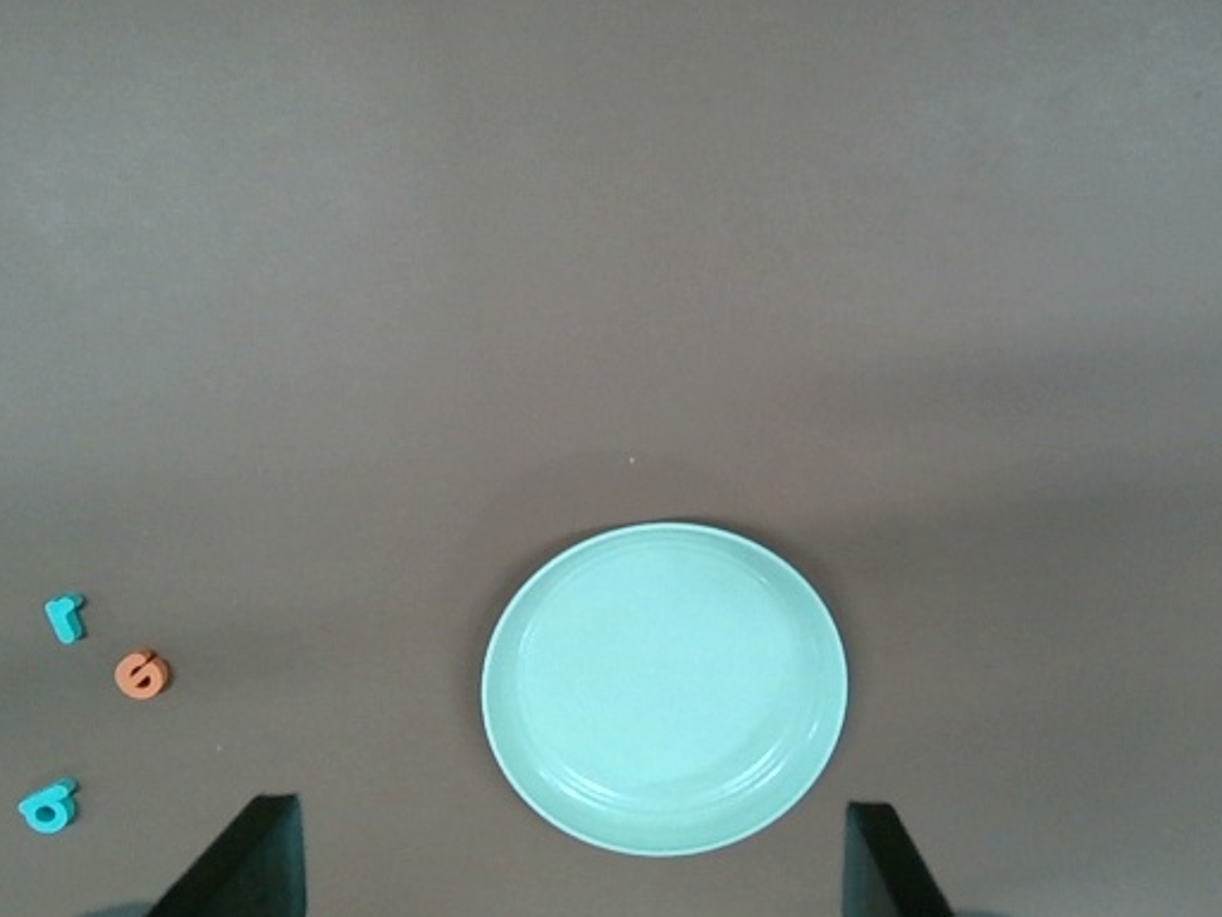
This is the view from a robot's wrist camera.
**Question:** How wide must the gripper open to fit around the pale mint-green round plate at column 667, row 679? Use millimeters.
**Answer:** 197 millimetres

